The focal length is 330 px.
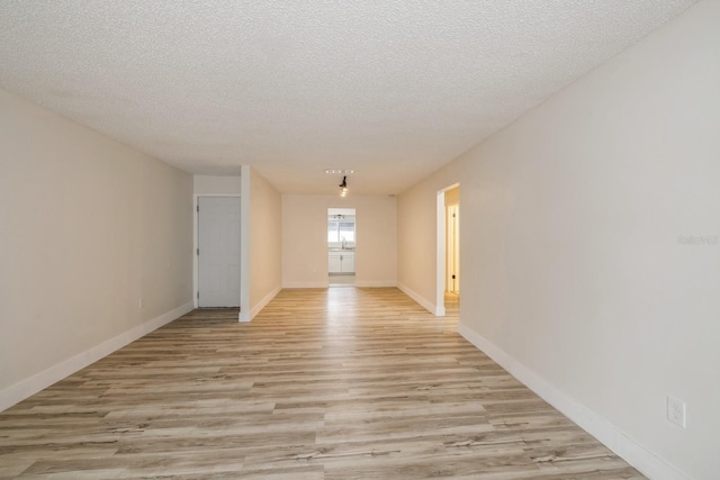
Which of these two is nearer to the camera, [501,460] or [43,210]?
[501,460]

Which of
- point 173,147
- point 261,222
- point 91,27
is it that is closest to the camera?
point 91,27

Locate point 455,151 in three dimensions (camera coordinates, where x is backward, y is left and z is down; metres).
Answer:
(-4.14, -1.21, -1.13)

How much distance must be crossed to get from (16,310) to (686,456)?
174 inches

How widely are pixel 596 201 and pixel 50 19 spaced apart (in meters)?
3.28

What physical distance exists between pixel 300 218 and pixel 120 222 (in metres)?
4.77

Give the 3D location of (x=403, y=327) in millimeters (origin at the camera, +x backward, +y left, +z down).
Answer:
(-4793, -636, 1288)

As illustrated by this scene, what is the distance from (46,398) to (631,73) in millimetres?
4721

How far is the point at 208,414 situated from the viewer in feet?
7.95

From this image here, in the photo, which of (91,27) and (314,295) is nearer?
(91,27)

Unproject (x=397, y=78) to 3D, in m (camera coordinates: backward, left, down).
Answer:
(-2.24, -0.26, -1.11)

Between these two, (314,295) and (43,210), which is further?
(314,295)

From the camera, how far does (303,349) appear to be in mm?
3857

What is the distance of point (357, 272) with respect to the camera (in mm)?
8633

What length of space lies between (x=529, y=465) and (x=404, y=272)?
5.99 m

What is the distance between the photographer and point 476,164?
12.9 feet

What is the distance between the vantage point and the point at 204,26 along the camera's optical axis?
1.70 m

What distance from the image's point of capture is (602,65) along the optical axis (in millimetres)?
2074

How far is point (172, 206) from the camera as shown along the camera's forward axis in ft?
16.9

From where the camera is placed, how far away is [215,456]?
1945mm

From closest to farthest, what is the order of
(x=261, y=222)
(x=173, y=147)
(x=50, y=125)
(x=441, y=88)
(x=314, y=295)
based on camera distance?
(x=441, y=88)
(x=50, y=125)
(x=173, y=147)
(x=261, y=222)
(x=314, y=295)

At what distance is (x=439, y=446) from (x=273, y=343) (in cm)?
255

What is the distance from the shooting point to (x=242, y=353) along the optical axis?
3705 millimetres
